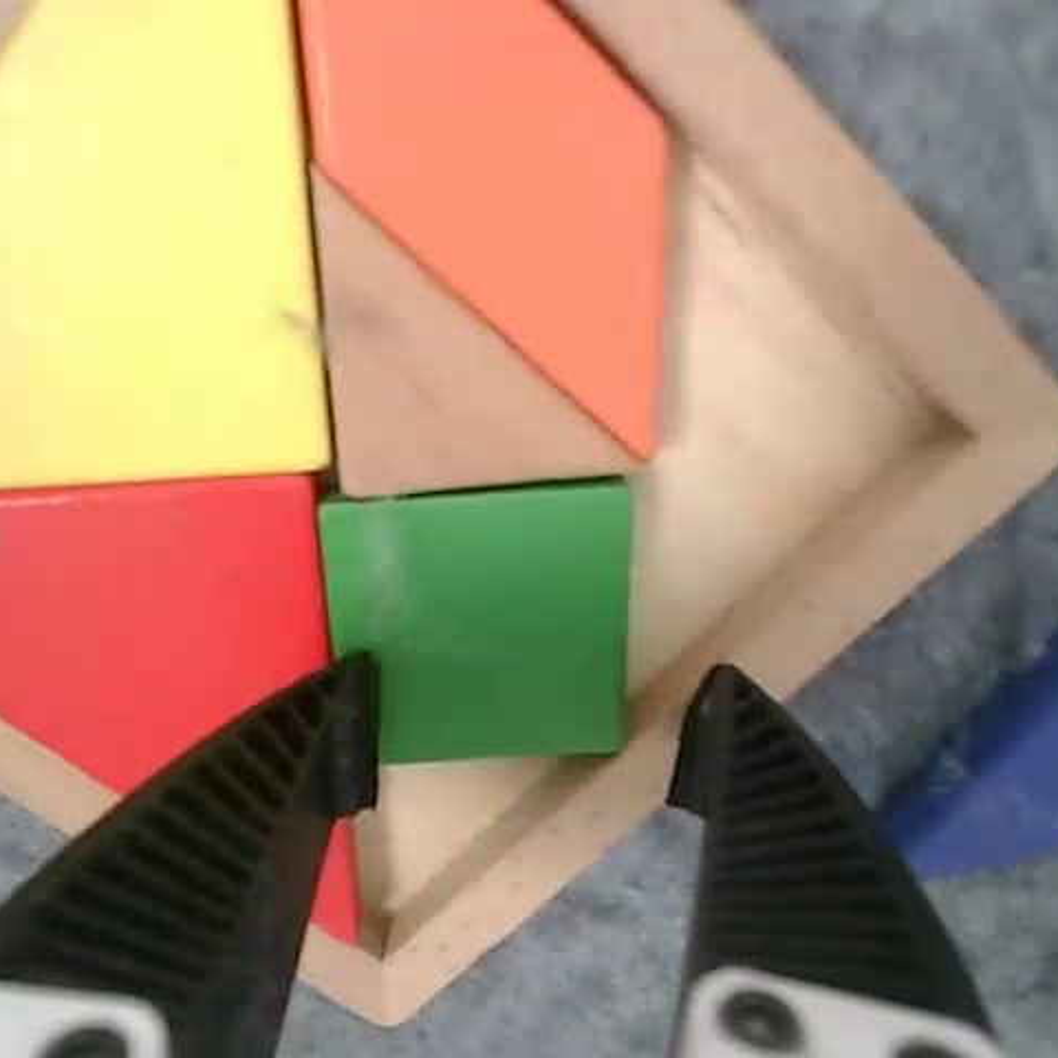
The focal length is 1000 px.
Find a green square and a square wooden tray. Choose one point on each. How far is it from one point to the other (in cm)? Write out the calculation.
Green square: pixel (481, 607), depth ≈ 12.4 cm
Square wooden tray: pixel (847, 221), depth ≈ 11.1 cm
Difference in the image plane ≈ 5.9 cm
Depth difference = 12.4 − 11.1 = 1.3 cm
Distance = √(difference in the image plane² + depth difference²) = √(5.9² + 1.3²) = 6.0 cm
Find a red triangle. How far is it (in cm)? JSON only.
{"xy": [40, 607], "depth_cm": 12.4}
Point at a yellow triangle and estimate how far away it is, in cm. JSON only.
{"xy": [89, 287], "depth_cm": 10.9}
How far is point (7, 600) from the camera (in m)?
0.123
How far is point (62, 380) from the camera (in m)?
0.113
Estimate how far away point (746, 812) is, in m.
0.100
